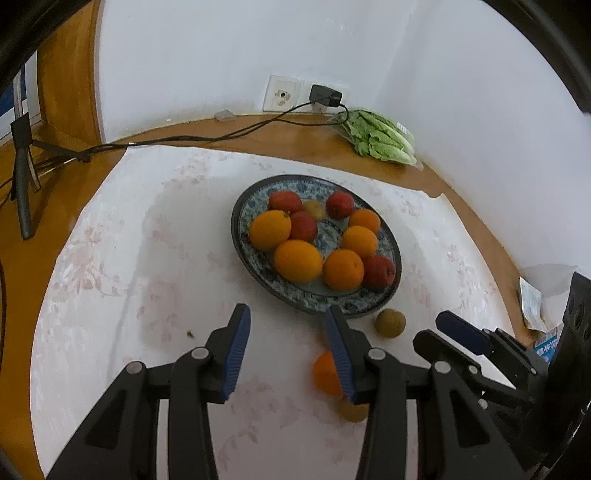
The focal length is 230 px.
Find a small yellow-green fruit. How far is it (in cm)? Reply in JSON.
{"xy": [390, 322], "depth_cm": 16.7}
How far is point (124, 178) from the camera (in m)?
0.213
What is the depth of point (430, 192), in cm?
41.6
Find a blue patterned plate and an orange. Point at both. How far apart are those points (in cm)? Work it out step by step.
Blue patterned plate: pixel (313, 297), depth: about 17.8 cm
Orange: pixel (343, 265), depth: about 17.0 cm
Offset across the image: about 3.4 cm
Depth offset = 17.8 - 17.0 = 0.8 cm
Total distance = sqrt(offset across the image^2 + depth offset^2) = sqrt(3.4^2 + 0.8^2) = 3.5 cm
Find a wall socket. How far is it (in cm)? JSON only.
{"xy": [286, 92], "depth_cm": 40.7}
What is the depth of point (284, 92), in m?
0.406
